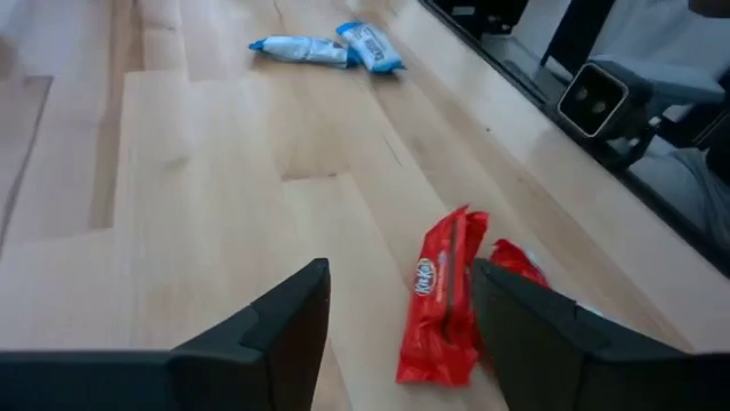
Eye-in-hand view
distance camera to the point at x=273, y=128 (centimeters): 25.1
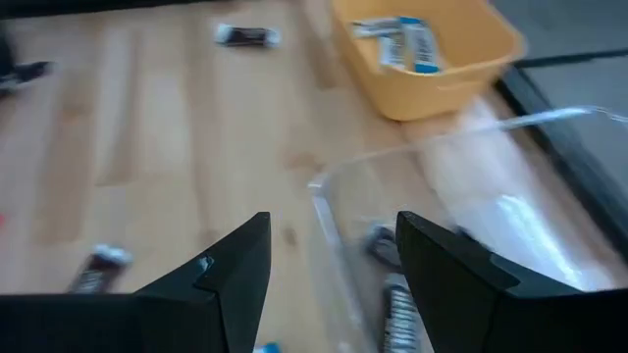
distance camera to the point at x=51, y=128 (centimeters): 31.9
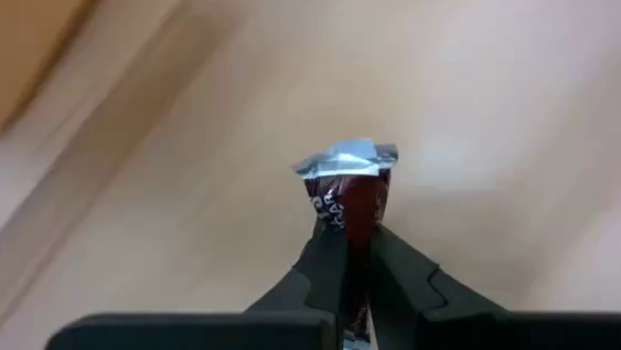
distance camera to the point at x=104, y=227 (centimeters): 13.7
